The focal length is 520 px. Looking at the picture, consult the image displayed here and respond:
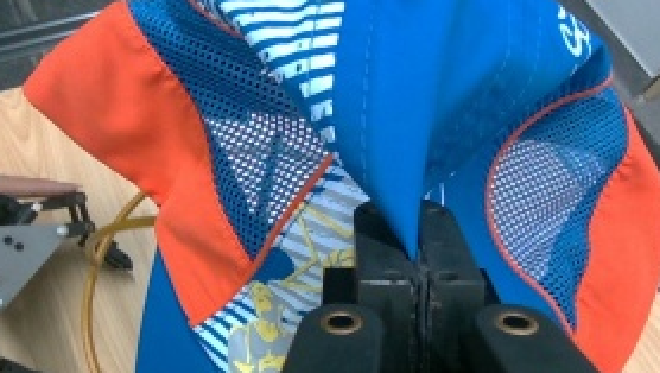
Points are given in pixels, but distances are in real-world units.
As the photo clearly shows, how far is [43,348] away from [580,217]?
39.0 centimetres

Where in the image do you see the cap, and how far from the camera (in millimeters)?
(411, 100), 95 millimeters

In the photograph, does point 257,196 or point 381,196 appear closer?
point 381,196

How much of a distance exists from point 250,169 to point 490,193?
6.3 cm

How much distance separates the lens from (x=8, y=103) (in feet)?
1.58

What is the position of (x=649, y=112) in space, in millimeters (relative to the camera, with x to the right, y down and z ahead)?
(897, -207, 1407)

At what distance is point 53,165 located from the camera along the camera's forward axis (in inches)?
18.10

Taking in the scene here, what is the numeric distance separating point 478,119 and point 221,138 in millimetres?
67

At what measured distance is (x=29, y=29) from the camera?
1272mm

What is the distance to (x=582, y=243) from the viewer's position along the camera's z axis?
5.42 inches

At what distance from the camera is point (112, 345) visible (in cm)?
39.3

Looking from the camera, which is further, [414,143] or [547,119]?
[547,119]

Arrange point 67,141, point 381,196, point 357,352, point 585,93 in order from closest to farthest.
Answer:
point 357,352 < point 381,196 < point 585,93 < point 67,141

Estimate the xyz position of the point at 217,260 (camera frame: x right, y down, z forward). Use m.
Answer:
(-0.030, 0.020, 0.141)

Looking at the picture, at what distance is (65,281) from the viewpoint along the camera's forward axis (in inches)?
16.19

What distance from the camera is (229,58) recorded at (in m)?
0.13

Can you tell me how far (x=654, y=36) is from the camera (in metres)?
1.34
